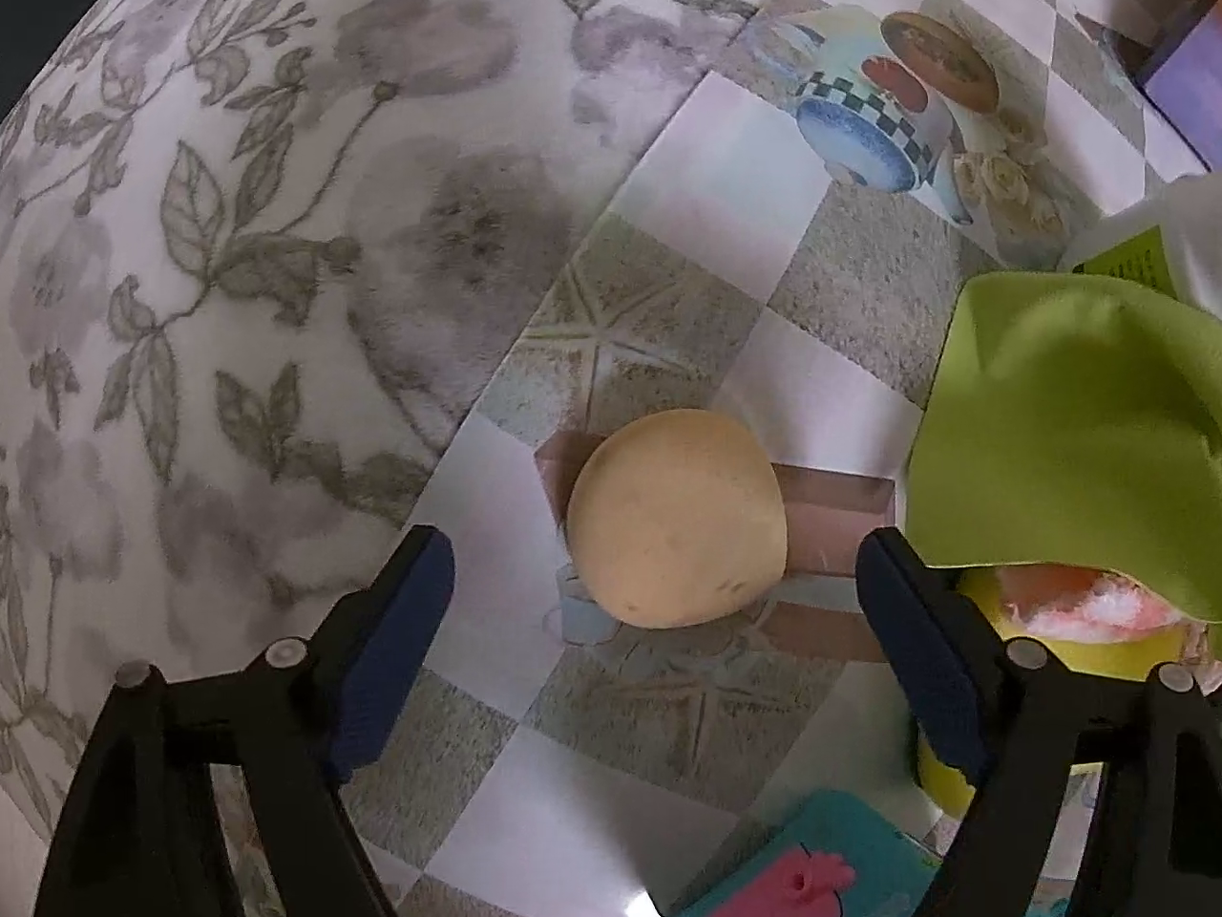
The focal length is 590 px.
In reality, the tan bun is 5.0 cm wide.
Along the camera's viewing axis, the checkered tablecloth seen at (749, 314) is 15.0 cm out.
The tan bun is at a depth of 12.2 cm.
